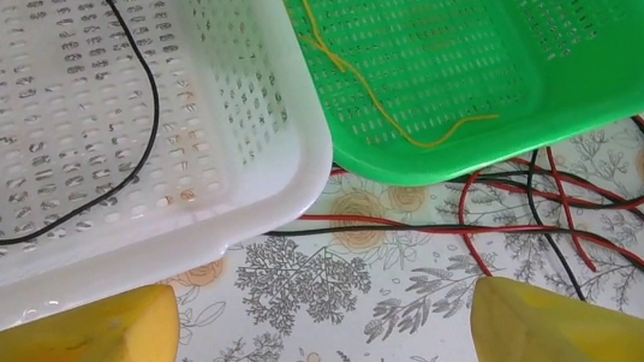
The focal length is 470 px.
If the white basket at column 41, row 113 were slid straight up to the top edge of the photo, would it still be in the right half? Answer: no
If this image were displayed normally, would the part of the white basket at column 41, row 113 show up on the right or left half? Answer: left
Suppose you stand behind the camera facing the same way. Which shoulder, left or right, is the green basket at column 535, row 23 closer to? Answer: right
